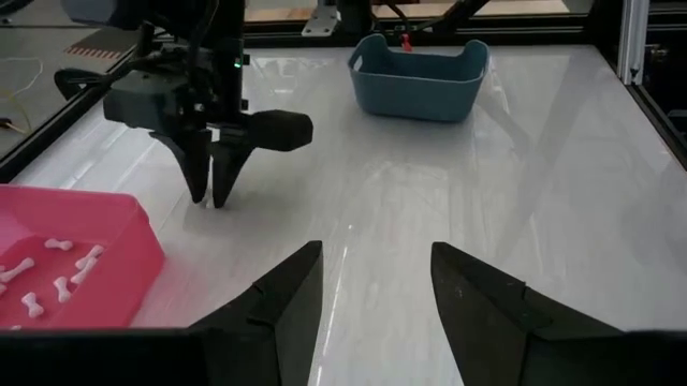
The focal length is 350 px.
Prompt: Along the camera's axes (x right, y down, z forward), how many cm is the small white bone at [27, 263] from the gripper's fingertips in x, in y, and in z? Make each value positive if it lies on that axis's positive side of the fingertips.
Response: (-29.5, 4.1, 19.8)

